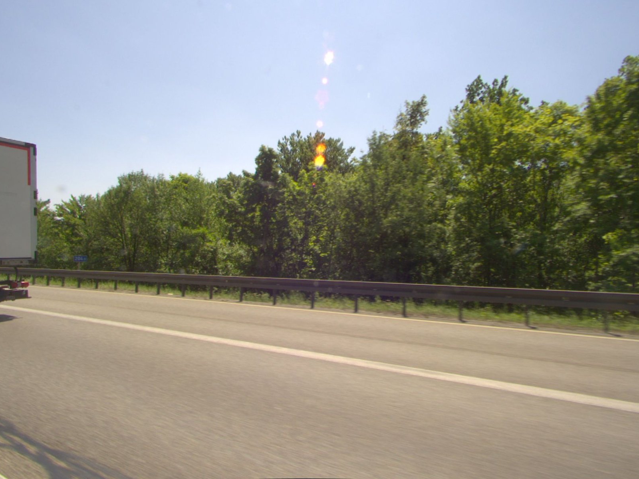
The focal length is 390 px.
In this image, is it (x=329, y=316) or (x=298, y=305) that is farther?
(x=298, y=305)

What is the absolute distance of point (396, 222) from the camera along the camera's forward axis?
1494cm

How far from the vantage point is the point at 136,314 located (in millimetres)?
9368

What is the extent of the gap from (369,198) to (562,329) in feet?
32.4

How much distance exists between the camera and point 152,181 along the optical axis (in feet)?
82.8

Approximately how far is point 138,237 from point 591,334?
2583cm

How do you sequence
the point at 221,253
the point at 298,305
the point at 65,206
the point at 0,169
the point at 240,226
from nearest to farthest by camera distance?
the point at 0,169 < the point at 298,305 < the point at 240,226 < the point at 221,253 < the point at 65,206

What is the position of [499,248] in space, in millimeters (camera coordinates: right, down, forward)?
(8141, 424, 18193)

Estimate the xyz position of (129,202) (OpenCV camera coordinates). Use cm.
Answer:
(-1165, -220, 2363)

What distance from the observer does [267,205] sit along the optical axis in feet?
73.3

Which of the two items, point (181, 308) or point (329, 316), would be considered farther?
point (181, 308)

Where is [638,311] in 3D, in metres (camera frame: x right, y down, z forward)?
(5.73, 1.26, 7.28)

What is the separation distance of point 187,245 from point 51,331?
1611cm

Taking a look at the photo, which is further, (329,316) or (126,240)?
(126,240)

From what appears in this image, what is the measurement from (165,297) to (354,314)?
6625mm

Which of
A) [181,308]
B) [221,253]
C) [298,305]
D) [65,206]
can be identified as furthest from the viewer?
[65,206]

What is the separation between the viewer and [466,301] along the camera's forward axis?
28.6 feet

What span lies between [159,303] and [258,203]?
1050 centimetres

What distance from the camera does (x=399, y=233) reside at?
17282 mm

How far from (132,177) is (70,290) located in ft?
37.1

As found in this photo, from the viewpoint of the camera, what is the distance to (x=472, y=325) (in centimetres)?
851

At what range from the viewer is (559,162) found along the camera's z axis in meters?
18.3

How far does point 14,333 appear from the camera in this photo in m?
6.98
